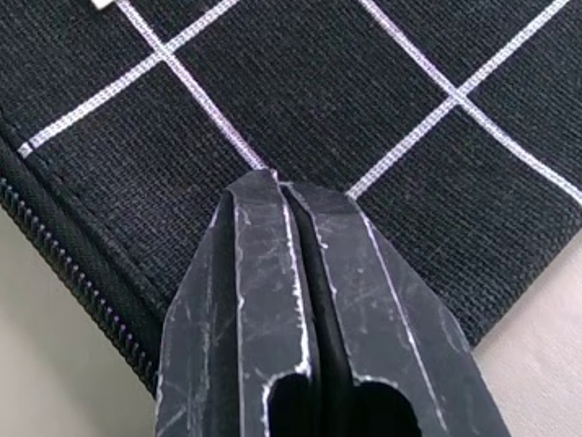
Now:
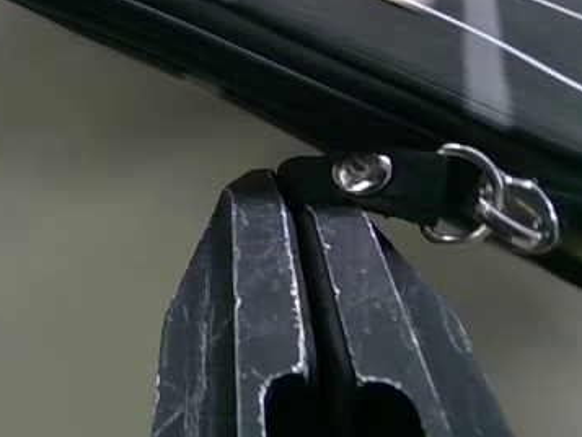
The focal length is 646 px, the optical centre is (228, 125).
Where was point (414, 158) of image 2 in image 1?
moved
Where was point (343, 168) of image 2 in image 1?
moved
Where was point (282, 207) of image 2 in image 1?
on the gripper
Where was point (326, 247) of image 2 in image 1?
on the gripper
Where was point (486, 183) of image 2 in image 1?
moved
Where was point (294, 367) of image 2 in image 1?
on the gripper
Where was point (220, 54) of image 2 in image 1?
moved
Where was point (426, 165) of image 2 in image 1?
moved
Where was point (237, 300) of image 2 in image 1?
on the gripper
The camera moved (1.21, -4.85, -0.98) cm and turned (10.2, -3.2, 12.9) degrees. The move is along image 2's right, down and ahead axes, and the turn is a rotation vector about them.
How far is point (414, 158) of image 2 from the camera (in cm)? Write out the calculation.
In image 1: it moved, so can't triangulate
Estimated depth ≈ 8.1 cm
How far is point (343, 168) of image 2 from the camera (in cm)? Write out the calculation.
In image 1: it moved, so can't triangulate
Estimated depth ≈ 8.6 cm
